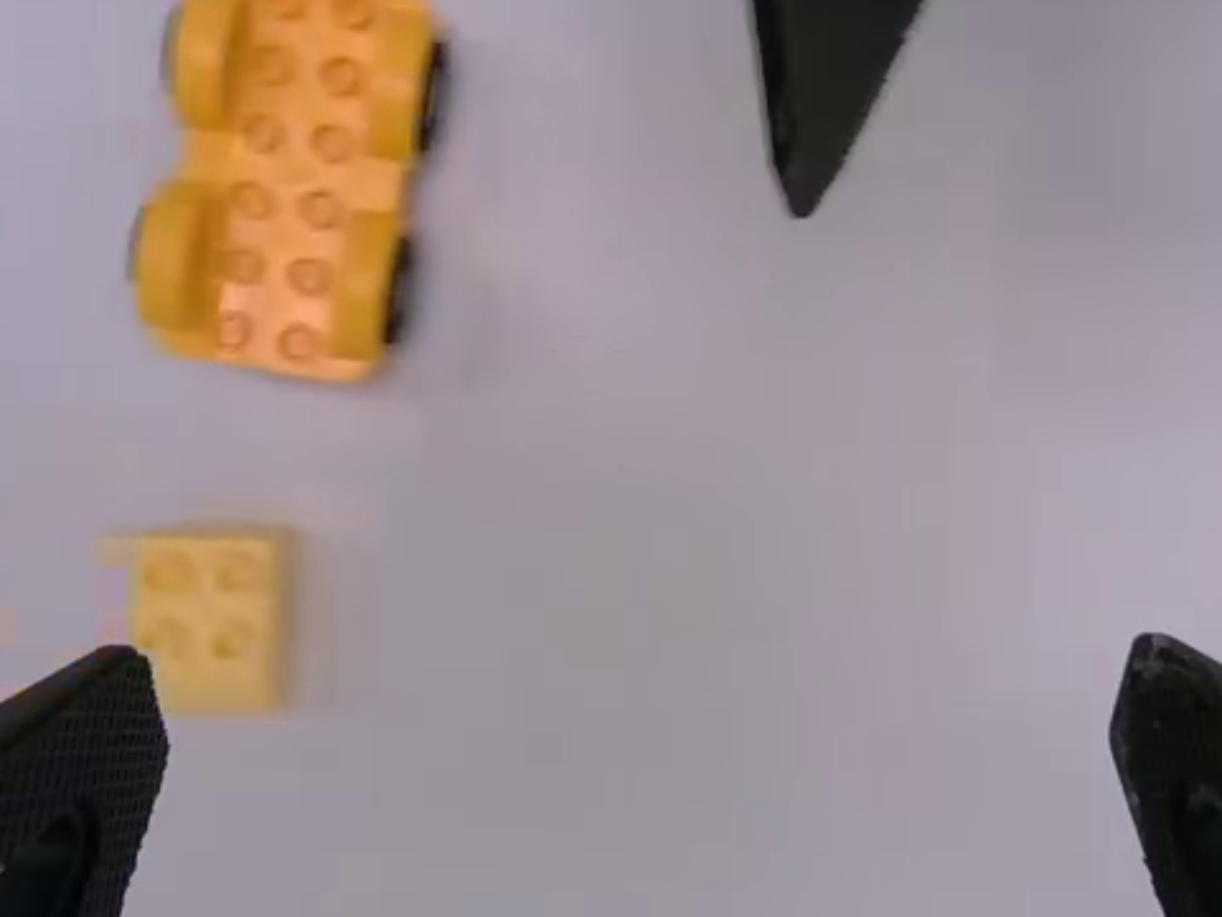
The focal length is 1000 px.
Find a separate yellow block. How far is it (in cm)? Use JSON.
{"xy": [209, 603], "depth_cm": 23.1}
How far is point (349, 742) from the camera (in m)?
0.255
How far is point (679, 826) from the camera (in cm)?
26.5
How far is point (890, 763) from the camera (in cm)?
27.1
